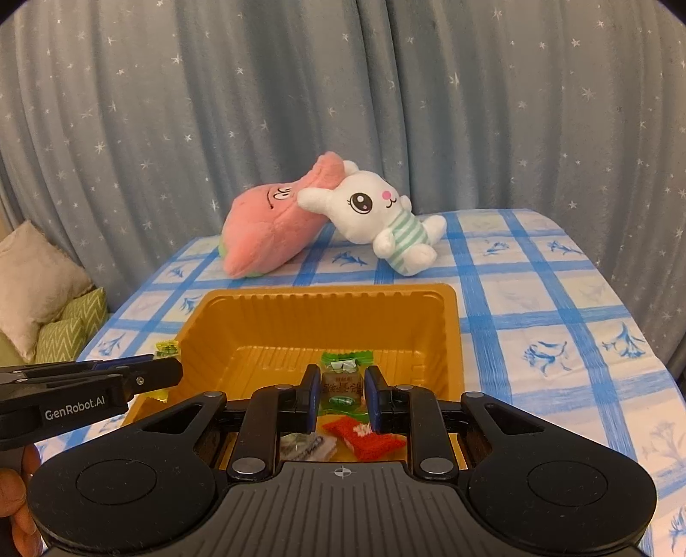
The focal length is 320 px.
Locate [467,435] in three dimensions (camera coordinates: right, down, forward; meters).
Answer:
(0.035, 0.039, 0.079)

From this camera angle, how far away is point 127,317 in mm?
473

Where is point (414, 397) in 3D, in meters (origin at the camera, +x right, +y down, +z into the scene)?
(0.021, 0.029, 0.089)

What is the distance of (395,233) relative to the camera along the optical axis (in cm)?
39.7

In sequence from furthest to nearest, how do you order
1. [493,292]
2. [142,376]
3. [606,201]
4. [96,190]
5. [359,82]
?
[96,190]
[606,201]
[359,82]
[493,292]
[142,376]

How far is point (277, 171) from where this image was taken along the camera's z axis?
67.1 cm

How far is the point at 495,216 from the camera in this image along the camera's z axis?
1.790 ft

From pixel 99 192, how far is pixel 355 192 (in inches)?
31.20

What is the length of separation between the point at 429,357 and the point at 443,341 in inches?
1.94

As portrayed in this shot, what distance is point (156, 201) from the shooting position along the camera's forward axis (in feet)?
2.374

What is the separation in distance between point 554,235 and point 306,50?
54.3 cm

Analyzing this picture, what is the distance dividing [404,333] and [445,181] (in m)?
0.404

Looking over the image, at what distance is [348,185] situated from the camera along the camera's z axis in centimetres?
39.2

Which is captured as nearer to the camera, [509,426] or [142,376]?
[509,426]

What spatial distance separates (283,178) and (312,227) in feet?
0.988

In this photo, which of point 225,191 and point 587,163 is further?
point 225,191

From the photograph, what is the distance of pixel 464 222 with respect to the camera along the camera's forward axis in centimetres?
54.3

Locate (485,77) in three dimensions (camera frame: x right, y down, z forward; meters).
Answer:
(0.280, -0.428, 0.473)

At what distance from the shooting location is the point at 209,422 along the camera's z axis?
7.2cm

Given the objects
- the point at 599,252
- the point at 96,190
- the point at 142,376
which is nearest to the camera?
the point at 142,376

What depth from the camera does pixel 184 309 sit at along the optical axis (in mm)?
466

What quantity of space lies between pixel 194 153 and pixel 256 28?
0.316m

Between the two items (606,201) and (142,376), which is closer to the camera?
(142,376)
